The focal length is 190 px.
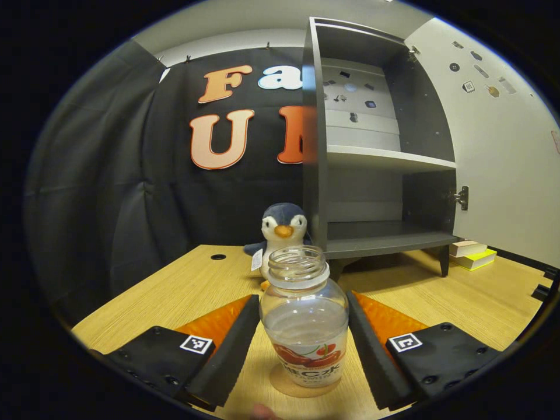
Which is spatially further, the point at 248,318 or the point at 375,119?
the point at 375,119

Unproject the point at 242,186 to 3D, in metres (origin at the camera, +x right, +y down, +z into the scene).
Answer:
(-0.164, -0.114, 0.804)

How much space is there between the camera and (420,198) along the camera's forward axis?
1.551ft

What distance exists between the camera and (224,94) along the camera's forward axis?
2.551 feet

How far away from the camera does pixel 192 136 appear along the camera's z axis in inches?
31.10

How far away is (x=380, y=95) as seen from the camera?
1.843 ft

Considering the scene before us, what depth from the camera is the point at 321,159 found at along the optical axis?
0.303 metres

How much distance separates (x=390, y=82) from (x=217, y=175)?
36.87 inches

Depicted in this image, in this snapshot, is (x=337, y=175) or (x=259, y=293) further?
(x=337, y=175)

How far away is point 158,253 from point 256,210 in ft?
1.886

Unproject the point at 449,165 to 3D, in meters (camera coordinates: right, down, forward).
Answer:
(0.393, -0.124, 0.291)

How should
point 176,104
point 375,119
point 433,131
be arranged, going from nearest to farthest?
point 433,131, point 375,119, point 176,104

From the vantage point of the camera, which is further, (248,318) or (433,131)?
(433,131)

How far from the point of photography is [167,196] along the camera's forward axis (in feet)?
2.683

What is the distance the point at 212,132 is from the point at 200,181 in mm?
273

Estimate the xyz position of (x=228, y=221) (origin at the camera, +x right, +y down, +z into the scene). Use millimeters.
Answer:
(-233, 58, 825)

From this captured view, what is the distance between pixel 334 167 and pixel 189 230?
73.1 cm

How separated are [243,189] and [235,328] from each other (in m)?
0.746

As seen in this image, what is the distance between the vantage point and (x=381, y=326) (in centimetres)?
8.0

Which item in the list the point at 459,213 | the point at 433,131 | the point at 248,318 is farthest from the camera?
the point at 433,131

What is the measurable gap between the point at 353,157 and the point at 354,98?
1.558ft

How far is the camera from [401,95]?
0.487m

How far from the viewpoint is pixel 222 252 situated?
72.9 centimetres
